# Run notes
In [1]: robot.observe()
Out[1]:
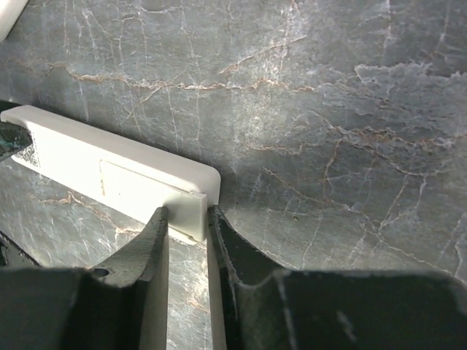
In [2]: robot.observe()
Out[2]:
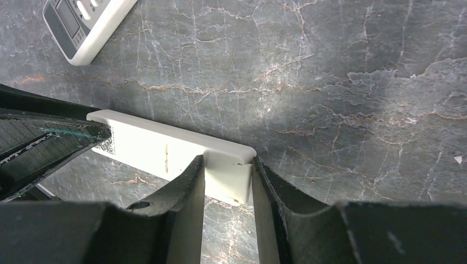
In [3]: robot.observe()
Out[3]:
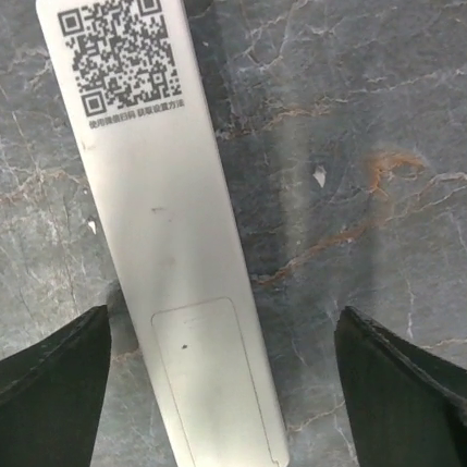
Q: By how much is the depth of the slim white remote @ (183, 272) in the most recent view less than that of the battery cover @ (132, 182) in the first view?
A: 2.3 cm
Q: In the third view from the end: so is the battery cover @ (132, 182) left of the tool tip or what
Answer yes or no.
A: yes
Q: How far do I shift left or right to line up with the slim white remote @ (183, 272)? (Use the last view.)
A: 1.1 cm to the left
